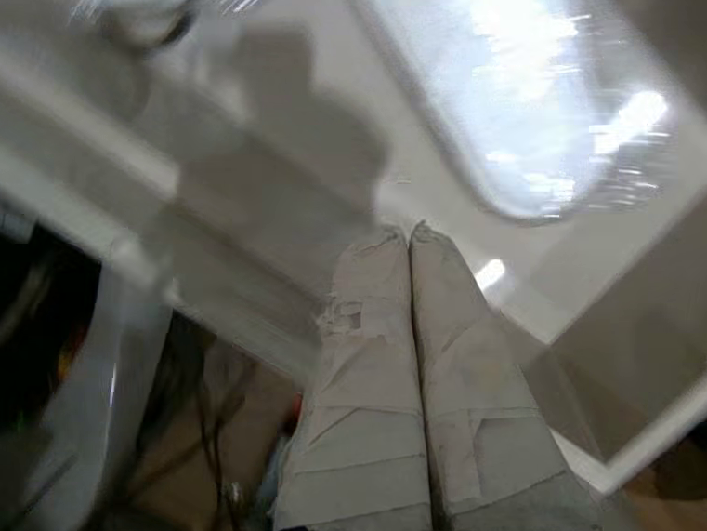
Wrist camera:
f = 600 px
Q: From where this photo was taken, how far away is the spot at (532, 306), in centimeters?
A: 47.5 cm from the camera.
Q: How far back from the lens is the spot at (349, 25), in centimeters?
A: Roughly 41.3 cm from the viewpoint.
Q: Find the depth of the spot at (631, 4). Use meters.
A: Its depth is about 0.397 m.
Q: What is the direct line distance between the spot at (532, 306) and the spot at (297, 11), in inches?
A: Best guess: 11.0 in.
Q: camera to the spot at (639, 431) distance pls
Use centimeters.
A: Roughly 35.1 cm from the viewpoint.
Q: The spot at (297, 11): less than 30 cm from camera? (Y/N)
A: N.
